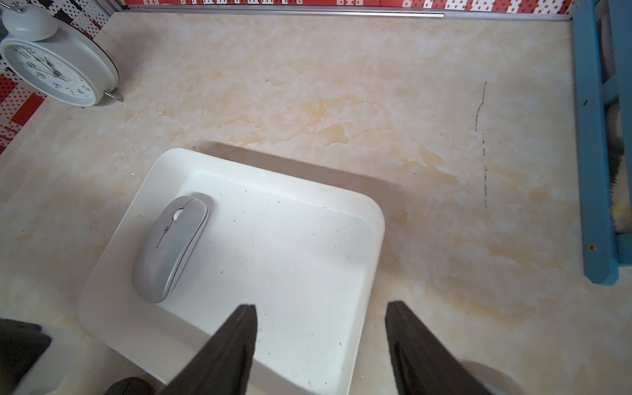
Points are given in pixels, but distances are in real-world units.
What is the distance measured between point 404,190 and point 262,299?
0.591 feet

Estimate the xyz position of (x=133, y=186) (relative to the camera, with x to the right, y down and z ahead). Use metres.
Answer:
(-0.261, -0.011, 0.315)

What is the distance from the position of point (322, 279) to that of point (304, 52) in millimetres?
310

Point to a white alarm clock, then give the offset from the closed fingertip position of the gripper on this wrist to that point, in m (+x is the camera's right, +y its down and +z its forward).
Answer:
(55, 72), offset (-0.398, -0.225, 0.241)

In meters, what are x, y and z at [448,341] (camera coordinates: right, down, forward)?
(0.110, 0.114, 0.184)

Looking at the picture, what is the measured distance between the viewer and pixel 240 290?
0.230m

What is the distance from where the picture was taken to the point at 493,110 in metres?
0.247

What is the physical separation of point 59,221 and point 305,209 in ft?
1.218

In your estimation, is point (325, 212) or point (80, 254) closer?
point (325, 212)

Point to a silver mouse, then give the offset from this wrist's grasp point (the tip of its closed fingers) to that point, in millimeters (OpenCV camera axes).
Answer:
(171,246), offset (-157, 1, 142)

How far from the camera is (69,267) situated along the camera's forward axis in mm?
289

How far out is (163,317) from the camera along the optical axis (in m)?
0.237

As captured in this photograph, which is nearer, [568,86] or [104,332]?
[104,332]

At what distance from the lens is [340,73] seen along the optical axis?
31.3 centimetres

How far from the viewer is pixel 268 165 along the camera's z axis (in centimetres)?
28.2

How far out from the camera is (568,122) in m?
0.226

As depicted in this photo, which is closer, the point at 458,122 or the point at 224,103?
the point at 458,122

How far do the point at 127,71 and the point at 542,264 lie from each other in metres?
0.658

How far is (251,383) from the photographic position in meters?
0.200
